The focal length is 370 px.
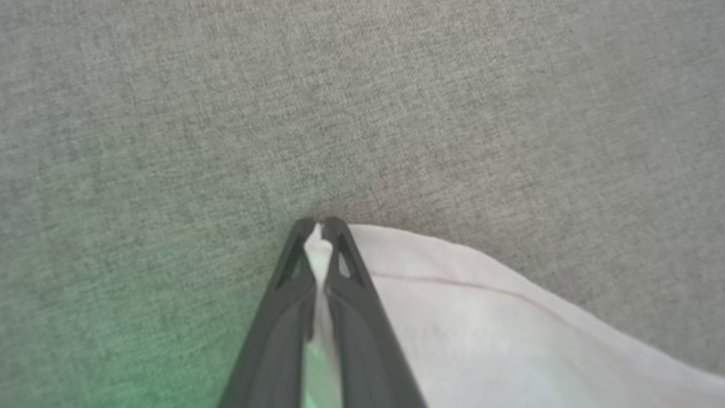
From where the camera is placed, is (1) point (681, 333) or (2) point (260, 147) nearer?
(2) point (260, 147)

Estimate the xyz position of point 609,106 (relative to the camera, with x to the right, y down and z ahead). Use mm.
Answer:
(74, -29, 117)

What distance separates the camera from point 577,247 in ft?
0.37

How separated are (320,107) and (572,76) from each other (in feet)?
0.25

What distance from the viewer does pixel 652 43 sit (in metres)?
0.12

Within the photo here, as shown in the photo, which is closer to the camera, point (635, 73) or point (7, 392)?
point (7, 392)

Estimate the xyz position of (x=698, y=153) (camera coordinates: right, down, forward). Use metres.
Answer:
(0.106, -0.016, 0.123)

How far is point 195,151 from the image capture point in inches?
3.53

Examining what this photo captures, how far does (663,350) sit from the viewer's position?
116 mm

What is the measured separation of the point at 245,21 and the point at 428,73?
0.05m

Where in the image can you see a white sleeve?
(488, 328)

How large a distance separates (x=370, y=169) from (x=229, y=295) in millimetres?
48

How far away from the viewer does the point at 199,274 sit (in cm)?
8.9

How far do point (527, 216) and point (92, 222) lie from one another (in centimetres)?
11.5

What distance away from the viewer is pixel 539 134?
0.11m

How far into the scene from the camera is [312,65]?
0.10m

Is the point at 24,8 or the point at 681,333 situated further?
the point at 681,333

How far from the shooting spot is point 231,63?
92mm
